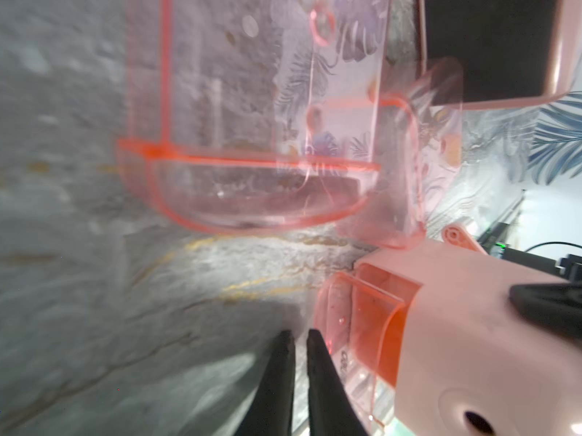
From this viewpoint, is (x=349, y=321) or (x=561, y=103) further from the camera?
(x=561, y=103)

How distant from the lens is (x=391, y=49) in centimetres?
9.8

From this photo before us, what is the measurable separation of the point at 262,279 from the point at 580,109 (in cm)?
65.2

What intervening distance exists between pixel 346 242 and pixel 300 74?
0.066 metres

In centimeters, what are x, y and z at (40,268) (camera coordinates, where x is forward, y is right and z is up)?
(4.7, -4.6, -0.9)

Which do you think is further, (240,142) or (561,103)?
(561,103)

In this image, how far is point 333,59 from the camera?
79 mm

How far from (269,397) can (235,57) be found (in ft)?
0.268

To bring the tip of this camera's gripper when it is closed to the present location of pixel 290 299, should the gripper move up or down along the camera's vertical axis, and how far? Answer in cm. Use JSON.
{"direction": "up", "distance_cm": 1.8}

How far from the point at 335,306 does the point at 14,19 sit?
11.7 centimetres

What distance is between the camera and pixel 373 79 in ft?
0.309

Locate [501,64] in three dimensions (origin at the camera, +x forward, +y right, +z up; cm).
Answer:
(9.3, 8.5, 5.8)

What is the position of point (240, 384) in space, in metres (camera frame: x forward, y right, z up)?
(0.087, -0.017, -0.053)

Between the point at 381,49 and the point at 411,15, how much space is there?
0.091 ft

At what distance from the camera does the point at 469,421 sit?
82mm

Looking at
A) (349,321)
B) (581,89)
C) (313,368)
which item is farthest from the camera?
(581,89)

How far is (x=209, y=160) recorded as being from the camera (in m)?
0.061

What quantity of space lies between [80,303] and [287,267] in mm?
55

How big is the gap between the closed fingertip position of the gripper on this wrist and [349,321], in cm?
3.0

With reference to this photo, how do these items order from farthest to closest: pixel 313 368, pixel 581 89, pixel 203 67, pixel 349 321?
pixel 581 89
pixel 349 321
pixel 313 368
pixel 203 67

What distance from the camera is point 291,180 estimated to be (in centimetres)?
7.9

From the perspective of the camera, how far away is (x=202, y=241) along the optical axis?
0.215 feet

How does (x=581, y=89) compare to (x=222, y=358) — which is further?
(x=581, y=89)

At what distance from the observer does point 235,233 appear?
0.071m

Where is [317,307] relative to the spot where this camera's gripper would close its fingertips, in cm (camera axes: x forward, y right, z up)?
(0.8, 0.8, 1.1)

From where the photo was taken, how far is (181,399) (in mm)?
74

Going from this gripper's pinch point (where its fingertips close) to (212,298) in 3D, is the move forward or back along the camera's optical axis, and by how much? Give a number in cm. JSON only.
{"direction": "back", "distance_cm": 2.6}
